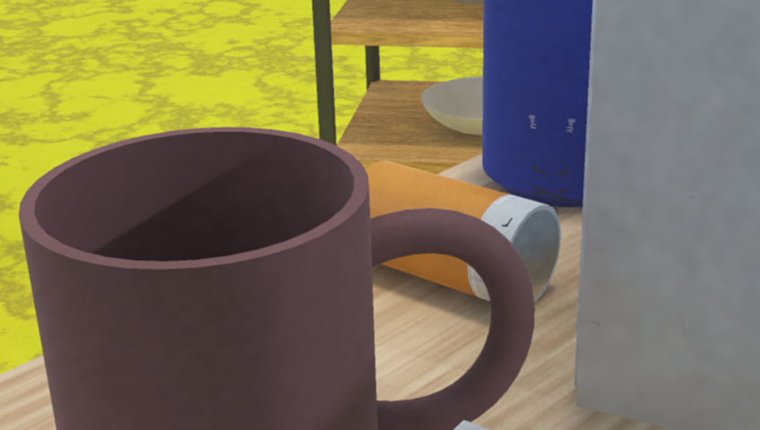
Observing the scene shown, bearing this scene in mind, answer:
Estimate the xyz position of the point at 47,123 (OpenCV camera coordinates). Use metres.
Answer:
(-0.691, -0.191, 2.445)

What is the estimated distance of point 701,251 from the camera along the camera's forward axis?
27.8 cm

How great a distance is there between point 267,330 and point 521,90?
20.9cm

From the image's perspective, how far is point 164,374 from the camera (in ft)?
0.721

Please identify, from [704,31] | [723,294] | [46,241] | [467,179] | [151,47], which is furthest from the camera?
[151,47]

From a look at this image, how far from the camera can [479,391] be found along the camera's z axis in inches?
10.54

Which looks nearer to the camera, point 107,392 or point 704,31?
point 107,392

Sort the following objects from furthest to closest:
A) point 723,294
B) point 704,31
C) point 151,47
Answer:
1. point 151,47
2. point 723,294
3. point 704,31

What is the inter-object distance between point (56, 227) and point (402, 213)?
0.244 ft

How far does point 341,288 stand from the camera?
0.755 ft

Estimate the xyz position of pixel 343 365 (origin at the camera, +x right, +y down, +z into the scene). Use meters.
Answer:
(-0.007, 0.030, 0.237)

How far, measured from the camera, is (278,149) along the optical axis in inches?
10.63

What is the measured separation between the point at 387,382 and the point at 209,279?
12.2 cm

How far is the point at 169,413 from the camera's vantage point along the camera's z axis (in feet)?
0.734

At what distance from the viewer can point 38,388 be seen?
0.327 meters

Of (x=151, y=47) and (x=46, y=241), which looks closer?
(x=46, y=241)

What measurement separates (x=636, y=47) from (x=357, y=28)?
108.0cm

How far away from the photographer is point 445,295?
368mm

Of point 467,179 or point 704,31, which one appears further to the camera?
point 467,179

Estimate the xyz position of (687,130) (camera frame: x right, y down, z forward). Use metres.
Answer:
(0.070, -0.019, 0.267)

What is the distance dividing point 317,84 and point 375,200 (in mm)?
982

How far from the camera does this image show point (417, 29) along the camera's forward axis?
1.318 metres

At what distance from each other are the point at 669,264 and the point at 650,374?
32 millimetres
